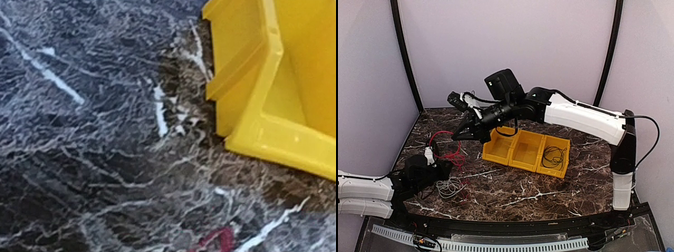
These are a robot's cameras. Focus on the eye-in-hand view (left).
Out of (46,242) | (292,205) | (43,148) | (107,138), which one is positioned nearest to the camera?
(46,242)

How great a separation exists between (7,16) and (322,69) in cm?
26.5

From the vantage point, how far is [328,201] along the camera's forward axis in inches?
11.66

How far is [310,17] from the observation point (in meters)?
0.347

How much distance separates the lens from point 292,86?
0.347 m

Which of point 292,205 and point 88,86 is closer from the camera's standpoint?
point 88,86

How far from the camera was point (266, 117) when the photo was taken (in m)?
0.234

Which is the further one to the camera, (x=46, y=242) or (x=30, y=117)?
(x=30, y=117)

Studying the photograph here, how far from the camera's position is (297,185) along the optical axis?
28.7 cm

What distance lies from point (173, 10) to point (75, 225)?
8.19 inches

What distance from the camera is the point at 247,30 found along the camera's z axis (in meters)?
0.265

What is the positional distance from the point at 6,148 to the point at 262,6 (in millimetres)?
183

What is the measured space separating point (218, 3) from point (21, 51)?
0.170 metres

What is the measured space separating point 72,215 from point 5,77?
88 mm

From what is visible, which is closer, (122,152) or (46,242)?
(46,242)

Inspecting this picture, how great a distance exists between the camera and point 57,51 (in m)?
0.234

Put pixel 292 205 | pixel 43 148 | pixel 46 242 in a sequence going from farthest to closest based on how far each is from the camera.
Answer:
1. pixel 292 205
2. pixel 43 148
3. pixel 46 242

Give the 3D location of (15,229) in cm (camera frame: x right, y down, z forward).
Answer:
(-7.2, 5.1, 16.8)

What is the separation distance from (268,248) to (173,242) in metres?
0.072

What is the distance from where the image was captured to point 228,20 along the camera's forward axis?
29.7 centimetres

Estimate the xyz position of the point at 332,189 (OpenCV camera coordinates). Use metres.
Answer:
(0.140, 0.056, 0.307)

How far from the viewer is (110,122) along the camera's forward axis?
229 millimetres

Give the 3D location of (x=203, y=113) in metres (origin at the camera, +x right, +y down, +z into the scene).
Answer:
(0.025, -0.009, 0.274)
